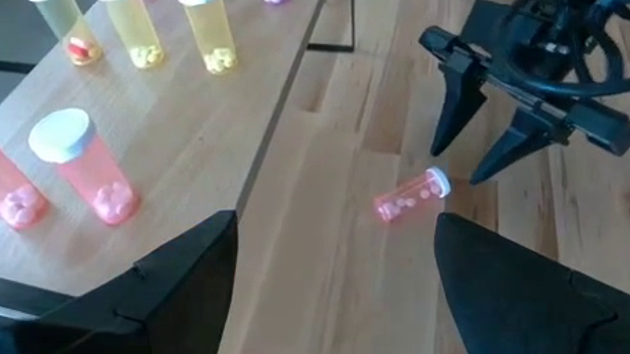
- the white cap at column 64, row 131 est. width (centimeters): 2.6
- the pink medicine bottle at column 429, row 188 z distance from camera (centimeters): 39.9
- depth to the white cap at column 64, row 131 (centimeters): 19.2
